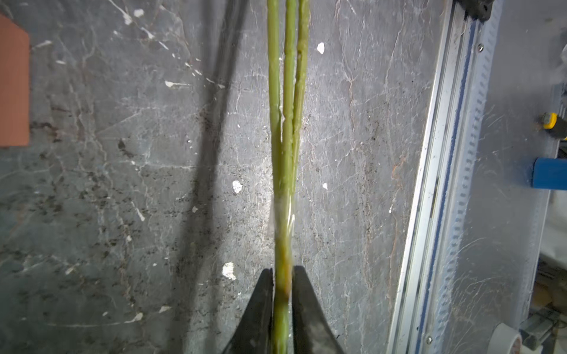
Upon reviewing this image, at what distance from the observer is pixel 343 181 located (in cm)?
16.8

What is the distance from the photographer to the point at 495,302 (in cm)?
37.1

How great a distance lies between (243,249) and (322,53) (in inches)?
5.62

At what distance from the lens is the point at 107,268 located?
0.328 ft

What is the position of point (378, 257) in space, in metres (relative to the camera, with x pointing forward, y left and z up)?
(0.201, -0.097, -0.084)

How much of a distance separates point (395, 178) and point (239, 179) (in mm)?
159

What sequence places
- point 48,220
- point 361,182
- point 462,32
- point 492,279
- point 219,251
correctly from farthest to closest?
point 492,279 > point 462,32 > point 361,182 > point 219,251 > point 48,220

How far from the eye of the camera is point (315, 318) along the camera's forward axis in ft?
0.221

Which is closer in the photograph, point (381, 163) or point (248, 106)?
point (248, 106)

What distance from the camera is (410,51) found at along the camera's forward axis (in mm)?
195

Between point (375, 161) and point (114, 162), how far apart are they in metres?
0.191

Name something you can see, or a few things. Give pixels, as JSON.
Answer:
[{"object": "bunched stems", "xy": [284, 152]}]

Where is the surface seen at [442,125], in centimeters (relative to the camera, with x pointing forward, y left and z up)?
(23.4, -18.8, 4.9)

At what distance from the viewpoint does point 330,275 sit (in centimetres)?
17.1

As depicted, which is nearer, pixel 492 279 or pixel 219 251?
pixel 219 251

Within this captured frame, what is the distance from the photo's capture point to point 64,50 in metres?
0.086

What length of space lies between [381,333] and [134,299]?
238 mm

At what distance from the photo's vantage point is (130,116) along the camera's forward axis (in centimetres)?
9.9
